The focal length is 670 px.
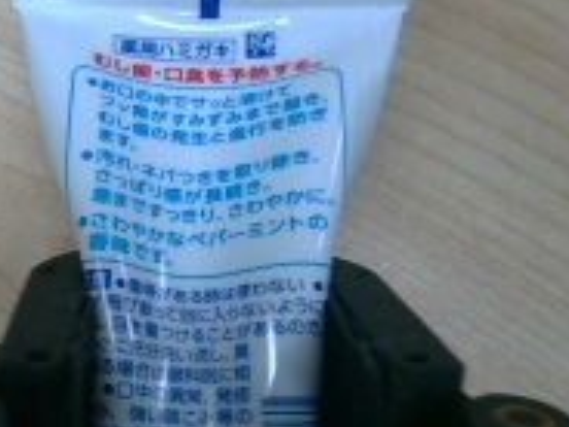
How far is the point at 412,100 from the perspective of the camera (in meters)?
0.131

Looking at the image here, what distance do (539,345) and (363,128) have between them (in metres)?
0.059

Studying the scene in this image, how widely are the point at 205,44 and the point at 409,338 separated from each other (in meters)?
0.044

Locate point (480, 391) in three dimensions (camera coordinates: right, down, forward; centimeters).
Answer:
(3.4, 3.1, 12.6)

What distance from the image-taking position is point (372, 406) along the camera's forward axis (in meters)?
0.075

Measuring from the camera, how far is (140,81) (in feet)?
0.286

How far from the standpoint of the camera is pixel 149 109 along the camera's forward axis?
3.42 inches

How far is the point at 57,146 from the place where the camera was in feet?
0.288

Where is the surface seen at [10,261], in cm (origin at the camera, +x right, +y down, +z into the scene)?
(-5.0, 0.8, 11.5)

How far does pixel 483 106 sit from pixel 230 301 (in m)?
0.071

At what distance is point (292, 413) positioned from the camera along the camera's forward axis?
3.27 inches

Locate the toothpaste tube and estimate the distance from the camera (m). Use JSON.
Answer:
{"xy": [205, 184], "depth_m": 0.086}

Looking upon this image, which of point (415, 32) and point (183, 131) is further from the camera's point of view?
point (415, 32)

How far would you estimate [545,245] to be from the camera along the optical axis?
131mm

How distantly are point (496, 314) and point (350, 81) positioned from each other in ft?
0.188

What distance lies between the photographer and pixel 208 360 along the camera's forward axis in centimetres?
8.2

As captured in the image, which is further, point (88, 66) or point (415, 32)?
point (415, 32)
